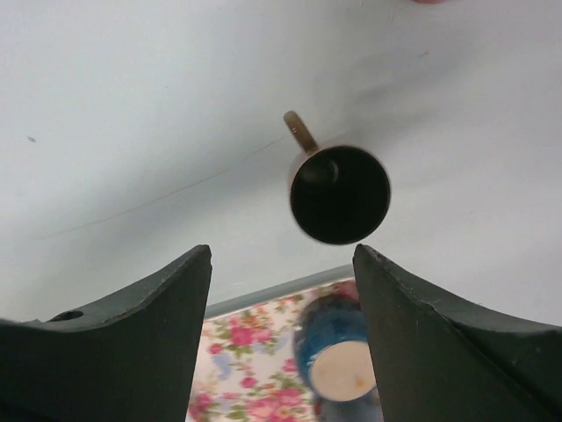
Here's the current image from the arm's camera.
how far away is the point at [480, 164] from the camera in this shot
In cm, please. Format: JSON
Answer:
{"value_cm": 31.4}
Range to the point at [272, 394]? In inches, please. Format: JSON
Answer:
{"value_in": 14.4}
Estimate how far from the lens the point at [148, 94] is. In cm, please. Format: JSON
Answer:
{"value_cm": 27.3}
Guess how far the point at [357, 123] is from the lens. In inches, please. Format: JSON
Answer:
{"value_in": 11.6}
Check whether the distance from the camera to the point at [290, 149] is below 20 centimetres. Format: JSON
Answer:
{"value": false}
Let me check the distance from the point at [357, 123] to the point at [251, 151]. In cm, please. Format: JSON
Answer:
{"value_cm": 9.4}
